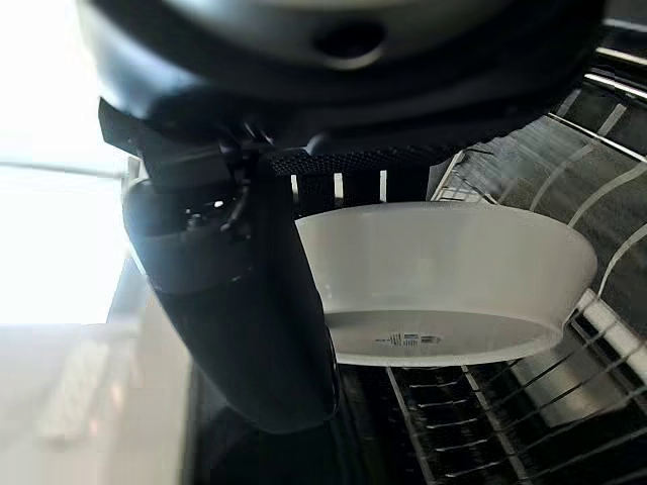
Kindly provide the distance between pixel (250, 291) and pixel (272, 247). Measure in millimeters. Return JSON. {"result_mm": 10}
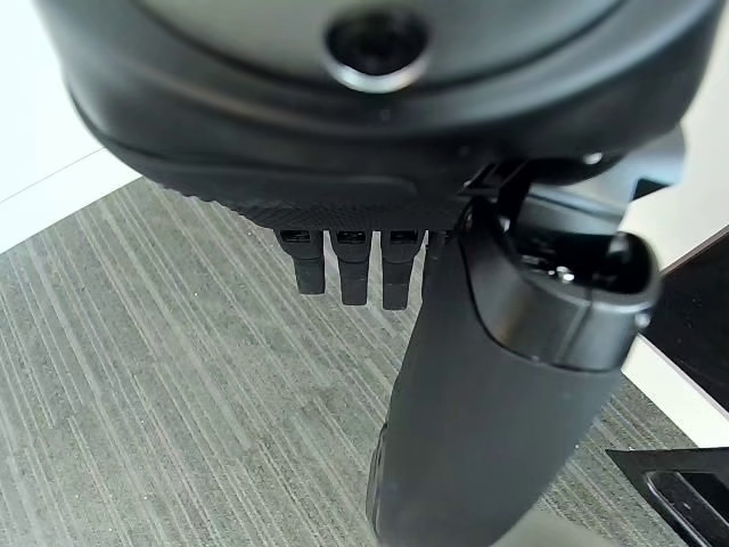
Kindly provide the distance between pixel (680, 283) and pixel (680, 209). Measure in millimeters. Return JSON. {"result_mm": 96}
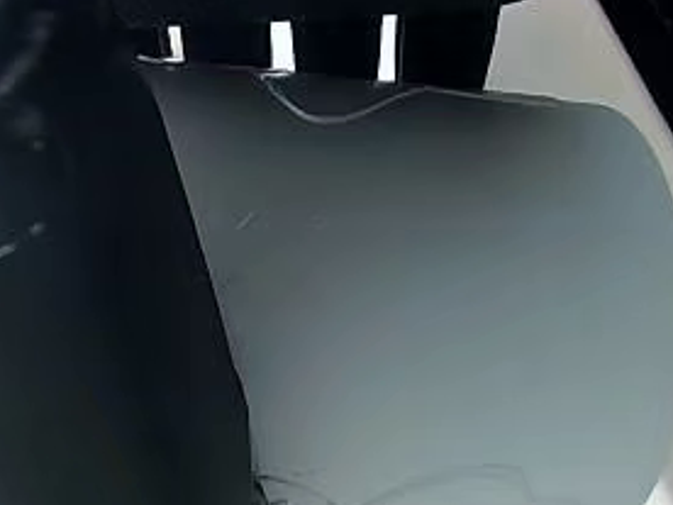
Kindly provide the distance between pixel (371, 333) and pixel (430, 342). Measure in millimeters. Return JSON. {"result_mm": 7}
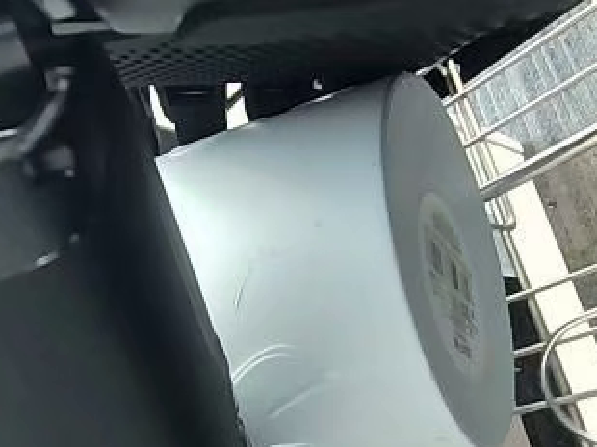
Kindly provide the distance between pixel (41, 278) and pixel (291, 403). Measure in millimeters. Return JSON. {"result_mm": 65}
